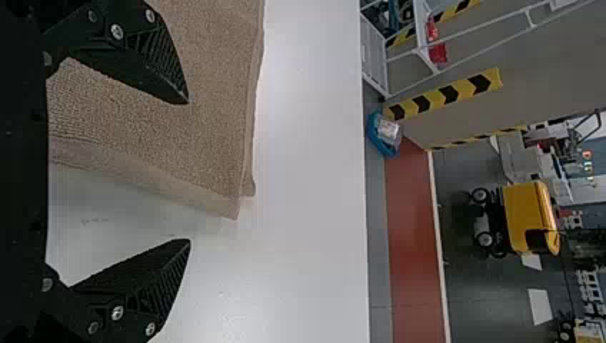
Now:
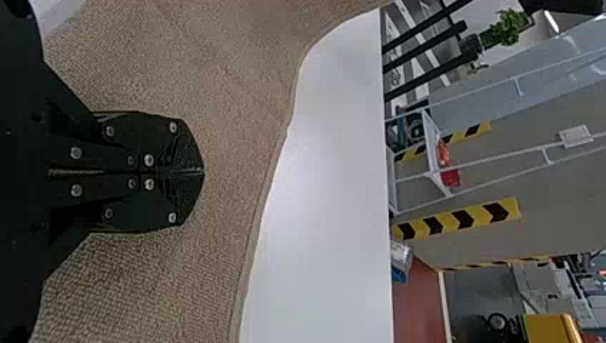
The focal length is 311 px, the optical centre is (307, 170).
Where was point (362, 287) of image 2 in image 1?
[337, 53]
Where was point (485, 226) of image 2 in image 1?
[468, 98]
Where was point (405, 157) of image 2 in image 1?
[396, 42]
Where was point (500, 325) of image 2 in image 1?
[482, 196]
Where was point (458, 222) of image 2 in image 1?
[444, 97]
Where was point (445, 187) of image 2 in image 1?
[432, 64]
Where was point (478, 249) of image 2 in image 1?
[462, 124]
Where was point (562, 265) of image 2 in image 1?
[548, 149]
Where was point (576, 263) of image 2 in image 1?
[562, 148]
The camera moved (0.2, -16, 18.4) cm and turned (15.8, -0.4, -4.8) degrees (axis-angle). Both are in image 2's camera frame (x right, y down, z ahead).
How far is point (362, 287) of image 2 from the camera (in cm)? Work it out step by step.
In image 1: (337, 53)
Lens distortion: small
Corrected for the turn = (337, 53) rotated by (-15.8, 0.4, 4.8) degrees = (343, 146)
Shift in y = 146 - 287 = -141 px
Pixels from centre = 146 - 170 = -24 px
Depth = (focal length · move down - pixels from centre · move ahead) / shift = (311 · (-16) - (-24) · 18.4) / (-141) = (-4976 - (-441.6)) / (-141) = -4534.4 / (-141) = 32.2 cm
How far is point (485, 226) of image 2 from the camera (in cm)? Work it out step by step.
In image 1: (468, 98)
Lens distortion: small
Corrected for the turn = (468, 98) rotated by (-15.8, 0.4, 4.8) degrees = (469, 198)
Shift in y = 198 - 226 = -28 px
Pixels from centre = 198 - 170 = 28 px
Depth = (focal length · move down - pixels from centre · move ahead) / shift = (311 · (-16) - 28 · 18.4) / (-28) = (-4976 - 515.2) / (-28) = -5491.2 / (-28) = 196.1 cm
